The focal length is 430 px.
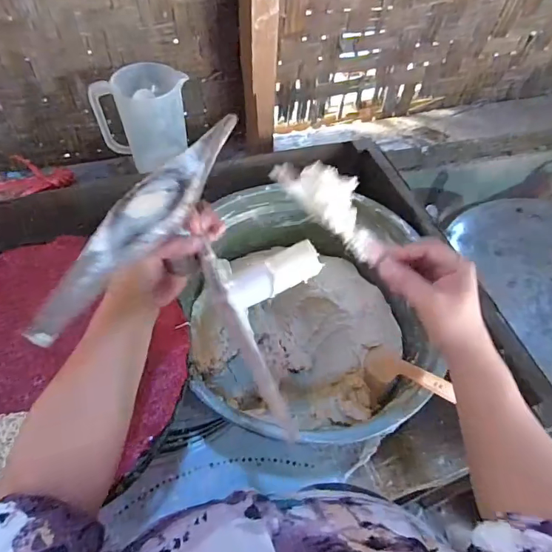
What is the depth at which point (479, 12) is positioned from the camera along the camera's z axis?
854 mm

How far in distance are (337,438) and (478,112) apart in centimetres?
82.0

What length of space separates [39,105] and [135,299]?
54.6 centimetres

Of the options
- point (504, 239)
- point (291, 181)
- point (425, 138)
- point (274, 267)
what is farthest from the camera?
point (425, 138)

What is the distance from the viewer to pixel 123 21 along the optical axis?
2.166ft

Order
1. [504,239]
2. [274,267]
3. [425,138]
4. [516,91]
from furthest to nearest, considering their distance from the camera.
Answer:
[516,91], [425,138], [504,239], [274,267]

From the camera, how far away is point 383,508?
35.6 centimetres

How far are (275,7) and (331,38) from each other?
0.705ft

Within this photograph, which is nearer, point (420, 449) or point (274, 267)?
point (274, 267)

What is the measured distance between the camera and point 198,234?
1.265 ft

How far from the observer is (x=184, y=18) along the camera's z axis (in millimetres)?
688

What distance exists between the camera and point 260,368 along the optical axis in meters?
0.374

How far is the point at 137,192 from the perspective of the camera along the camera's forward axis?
385 millimetres

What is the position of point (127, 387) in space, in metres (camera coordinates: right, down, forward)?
(-0.134, 0.101, 0.393)

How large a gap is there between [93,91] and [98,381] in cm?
50.9

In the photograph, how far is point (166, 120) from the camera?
2.392 feet

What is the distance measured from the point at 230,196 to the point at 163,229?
0.382 metres

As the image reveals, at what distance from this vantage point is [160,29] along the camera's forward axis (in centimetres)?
68.9

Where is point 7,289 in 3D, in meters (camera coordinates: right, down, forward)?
(-0.338, 0.017, 0.546)

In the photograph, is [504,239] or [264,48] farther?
[504,239]

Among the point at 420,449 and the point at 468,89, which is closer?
the point at 420,449

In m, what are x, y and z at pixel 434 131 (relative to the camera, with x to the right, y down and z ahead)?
(0.348, -0.317, 0.954)

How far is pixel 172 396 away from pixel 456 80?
0.925m
